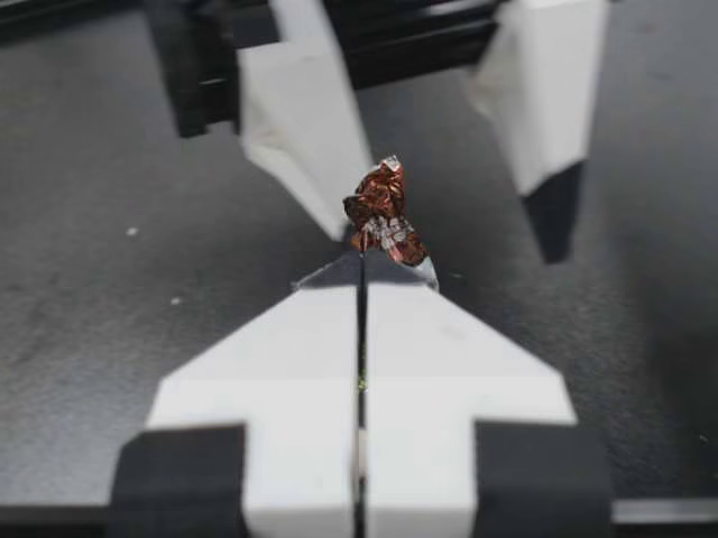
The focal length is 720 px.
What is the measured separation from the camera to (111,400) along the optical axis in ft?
1.233

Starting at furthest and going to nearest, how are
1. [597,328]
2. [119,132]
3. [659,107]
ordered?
[119,132], [659,107], [597,328]

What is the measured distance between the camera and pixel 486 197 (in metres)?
0.400

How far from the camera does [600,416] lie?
12.86 inches

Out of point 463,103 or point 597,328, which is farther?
point 463,103

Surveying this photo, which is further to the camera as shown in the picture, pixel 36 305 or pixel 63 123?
pixel 63 123

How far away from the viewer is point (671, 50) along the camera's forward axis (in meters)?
0.431

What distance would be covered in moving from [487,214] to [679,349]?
120 mm

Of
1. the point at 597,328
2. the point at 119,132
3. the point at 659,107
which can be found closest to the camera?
the point at 597,328

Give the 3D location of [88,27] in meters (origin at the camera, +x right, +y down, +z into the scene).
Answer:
(-0.205, -0.194, 0.547)

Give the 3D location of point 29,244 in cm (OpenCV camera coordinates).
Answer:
(-20.2, -2.1, 44.3)

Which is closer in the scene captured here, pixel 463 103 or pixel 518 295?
pixel 518 295

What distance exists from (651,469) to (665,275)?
0.100 m

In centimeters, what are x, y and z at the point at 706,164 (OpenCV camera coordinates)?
(19.0, -6.2, 38.6)

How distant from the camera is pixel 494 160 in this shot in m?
0.412

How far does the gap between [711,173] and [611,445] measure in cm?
16.4

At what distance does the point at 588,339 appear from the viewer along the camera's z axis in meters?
0.347

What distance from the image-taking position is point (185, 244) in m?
0.420

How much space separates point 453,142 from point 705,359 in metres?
0.182

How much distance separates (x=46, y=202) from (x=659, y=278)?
36.8 centimetres

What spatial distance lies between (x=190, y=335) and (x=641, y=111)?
0.285 meters

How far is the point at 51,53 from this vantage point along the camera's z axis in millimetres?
539

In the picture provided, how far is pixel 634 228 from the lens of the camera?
1.225 ft
